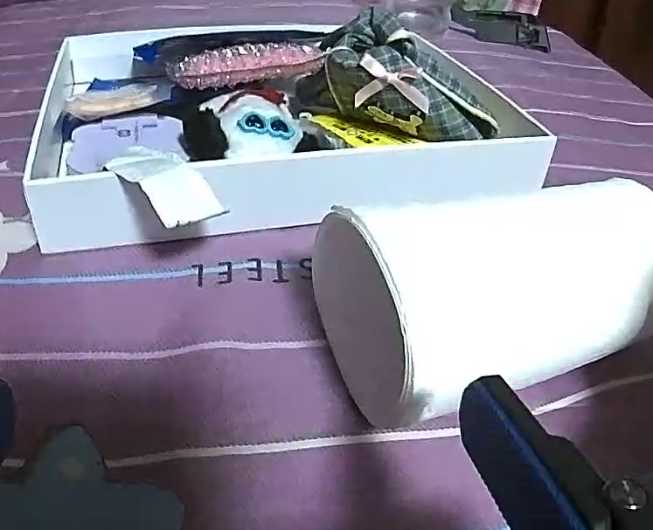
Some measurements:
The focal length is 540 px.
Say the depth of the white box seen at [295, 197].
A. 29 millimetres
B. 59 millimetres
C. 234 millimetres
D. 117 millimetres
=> C.
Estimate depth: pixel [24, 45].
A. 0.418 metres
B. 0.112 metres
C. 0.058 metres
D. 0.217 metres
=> A.
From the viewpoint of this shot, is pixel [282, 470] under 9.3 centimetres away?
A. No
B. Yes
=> A.
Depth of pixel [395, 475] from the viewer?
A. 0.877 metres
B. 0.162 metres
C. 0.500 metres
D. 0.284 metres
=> B.
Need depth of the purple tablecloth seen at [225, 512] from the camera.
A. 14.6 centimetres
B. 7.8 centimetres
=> A.
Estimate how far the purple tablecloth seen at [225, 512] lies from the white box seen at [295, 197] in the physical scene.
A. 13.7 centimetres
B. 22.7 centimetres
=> A.
